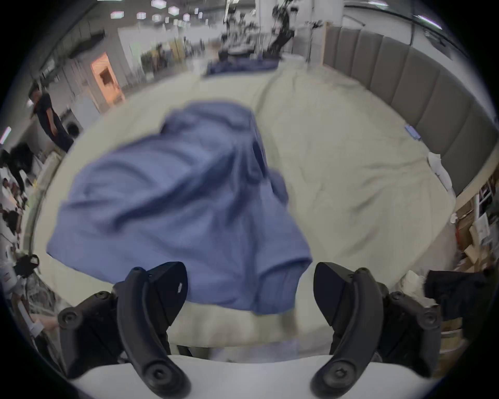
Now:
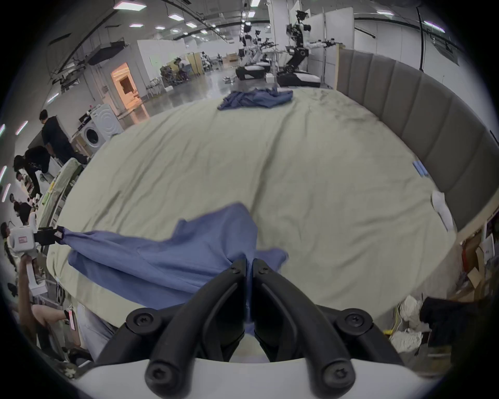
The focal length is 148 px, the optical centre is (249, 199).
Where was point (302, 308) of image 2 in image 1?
on the gripper
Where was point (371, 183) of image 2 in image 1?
[368, 133]
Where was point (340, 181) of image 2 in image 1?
[337, 128]
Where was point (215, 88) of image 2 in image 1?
[196, 71]
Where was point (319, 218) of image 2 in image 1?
[321, 157]
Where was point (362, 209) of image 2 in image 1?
[365, 154]
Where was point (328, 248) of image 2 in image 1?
[338, 188]
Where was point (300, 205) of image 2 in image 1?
[297, 145]
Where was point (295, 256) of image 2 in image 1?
[301, 196]
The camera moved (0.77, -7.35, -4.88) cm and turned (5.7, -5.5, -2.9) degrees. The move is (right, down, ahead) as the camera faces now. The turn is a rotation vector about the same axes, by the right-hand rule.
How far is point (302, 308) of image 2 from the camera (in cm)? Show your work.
Same point in image 1: it moves with the camera, so can't triangulate
Depth by eye ~ 5.4 cm
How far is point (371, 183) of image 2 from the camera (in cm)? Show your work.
Same point in image 1: (368, 133)
Lens distortion: too large to triangulate
Depth by eye ~ 28.0 cm
